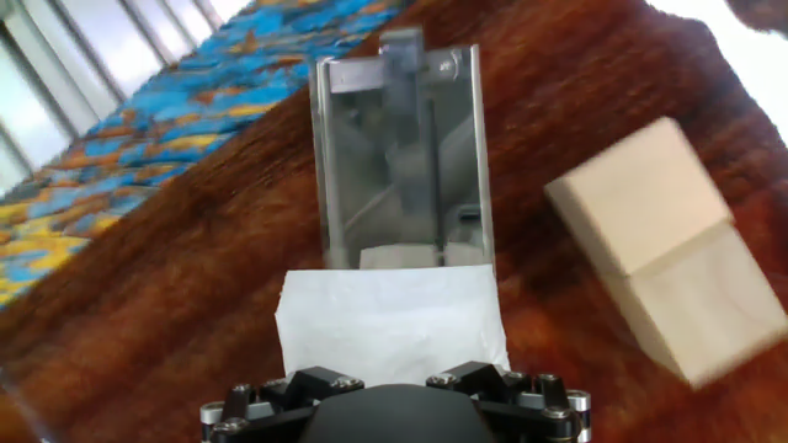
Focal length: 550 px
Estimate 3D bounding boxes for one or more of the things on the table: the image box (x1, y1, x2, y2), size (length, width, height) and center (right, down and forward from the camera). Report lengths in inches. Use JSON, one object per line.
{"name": "wooden block", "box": [547, 118, 731, 274], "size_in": [2.7, 2.4, 2.3], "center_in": [5.2, -0.5, 12.6]}

